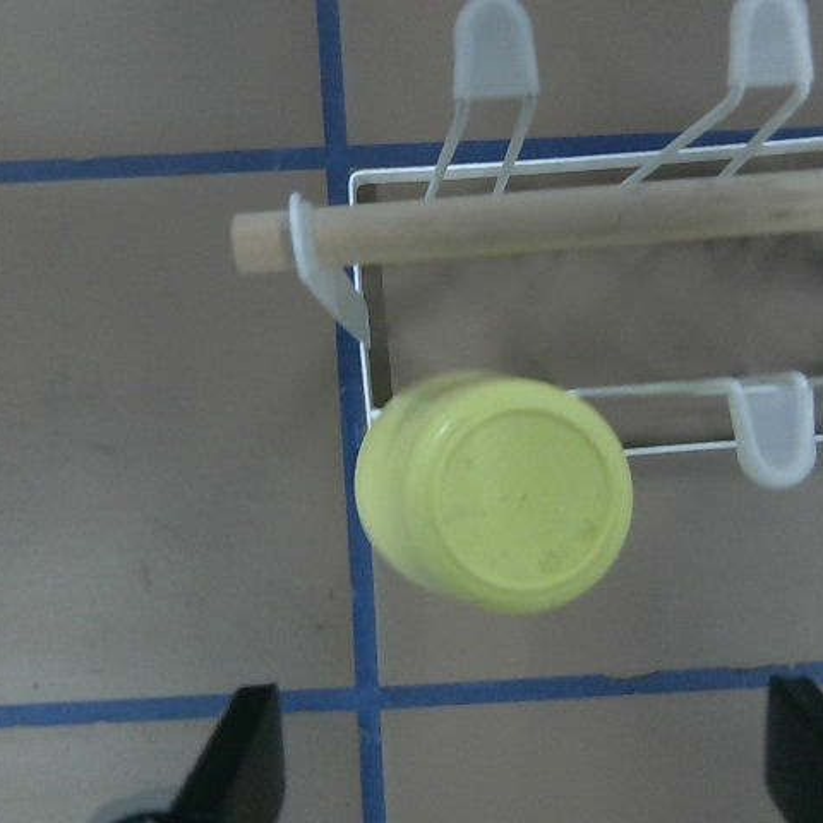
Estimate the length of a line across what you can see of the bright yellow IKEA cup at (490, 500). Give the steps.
Actual size ~ 5.5 cm
Endpoints: (458, 597), (530, 381)
Size in the image = sqrt((530 - 458)**2 + (597 - 381)**2) = 228 px
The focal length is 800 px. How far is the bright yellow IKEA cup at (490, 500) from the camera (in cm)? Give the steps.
Depth = focal length * actual size / size in the image = 800 * 5.5 / 228 = 19.3 cm
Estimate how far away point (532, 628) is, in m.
0.348
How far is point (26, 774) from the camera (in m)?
0.345
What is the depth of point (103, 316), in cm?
34.8
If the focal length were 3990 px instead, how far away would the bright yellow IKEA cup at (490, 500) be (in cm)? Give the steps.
Depth = focal length * actual size / size in the image = 3990 * 5.5 / 228 = 96.2 cm
